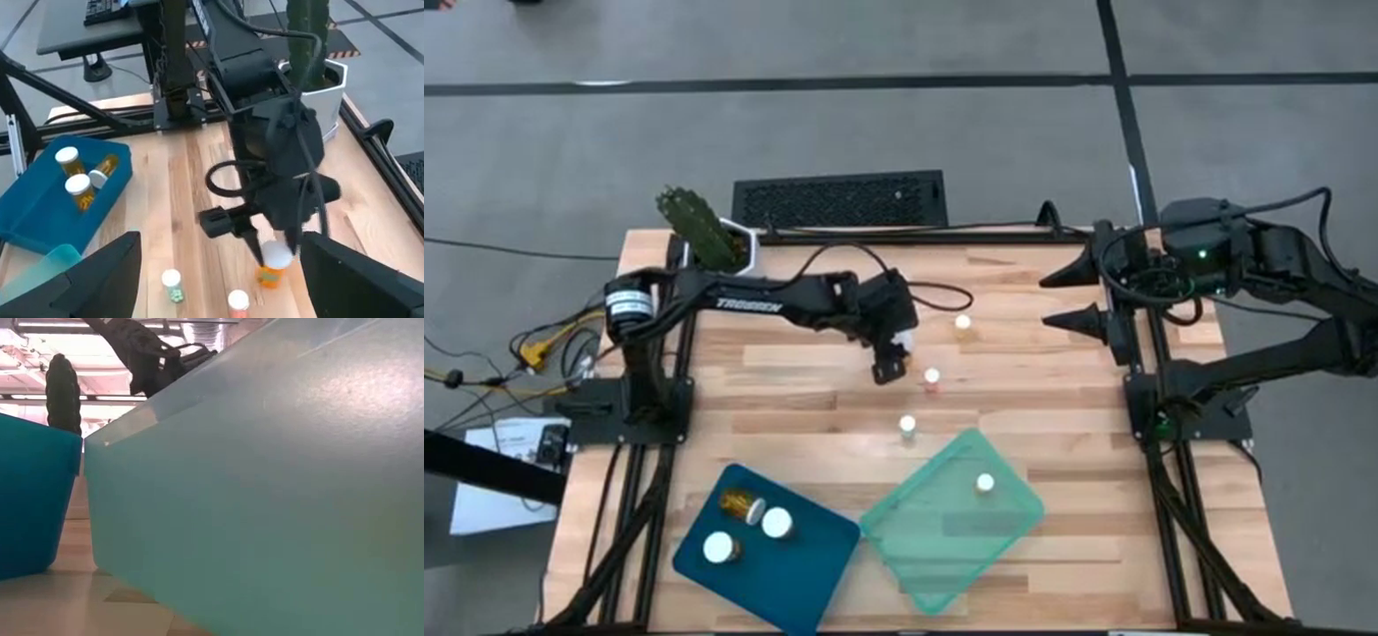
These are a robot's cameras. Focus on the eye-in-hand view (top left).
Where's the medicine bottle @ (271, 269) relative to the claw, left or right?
Confirmed: right.
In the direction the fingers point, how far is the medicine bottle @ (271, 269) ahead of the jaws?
Still 12.4 in.
